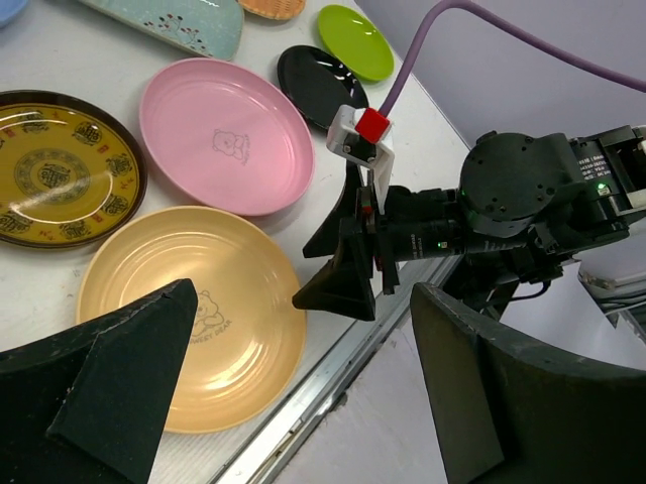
The breadth of the pink plate at (225, 135) is about 19.8cm.
Ranking the lime green plate at (348, 34) and the black plate at (315, 80) by depth, the farther comes out as the lime green plate.
From the viewpoint of this photo, the pink plate at (225, 135) is 45.5cm away.
